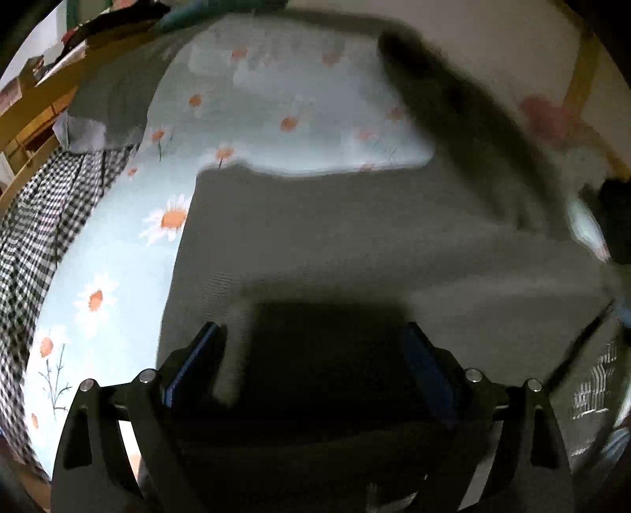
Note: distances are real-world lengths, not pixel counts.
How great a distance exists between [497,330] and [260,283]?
0.182 meters

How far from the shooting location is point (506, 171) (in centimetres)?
22.2

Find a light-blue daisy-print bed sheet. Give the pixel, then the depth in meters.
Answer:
[118,284], 0.132 meters

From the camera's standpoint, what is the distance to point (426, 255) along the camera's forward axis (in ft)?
0.549

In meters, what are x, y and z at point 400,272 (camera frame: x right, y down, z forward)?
(0.063, 0.007, 0.160)

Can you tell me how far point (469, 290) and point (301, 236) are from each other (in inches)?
5.39

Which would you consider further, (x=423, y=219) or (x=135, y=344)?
(x=423, y=219)

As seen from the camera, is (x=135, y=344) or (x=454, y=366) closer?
(x=454, y=366)

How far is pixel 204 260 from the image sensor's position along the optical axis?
0.153 metres

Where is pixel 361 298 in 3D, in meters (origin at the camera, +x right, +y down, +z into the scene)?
(0.031, 0.024, 0.149)

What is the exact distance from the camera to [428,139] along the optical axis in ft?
0.833

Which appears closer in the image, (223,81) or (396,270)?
(396,270)

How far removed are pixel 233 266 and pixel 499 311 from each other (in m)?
0.209

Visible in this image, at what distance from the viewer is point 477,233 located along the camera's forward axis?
0.182m

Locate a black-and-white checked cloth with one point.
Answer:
(39, 237)

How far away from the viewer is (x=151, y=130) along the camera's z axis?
0.738 ft

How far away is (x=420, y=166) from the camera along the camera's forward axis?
0.226 meters

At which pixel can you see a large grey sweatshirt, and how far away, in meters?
[355, 245], 0.169 meters

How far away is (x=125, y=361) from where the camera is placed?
0.104 metres

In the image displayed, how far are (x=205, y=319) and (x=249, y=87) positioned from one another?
0.928 feet
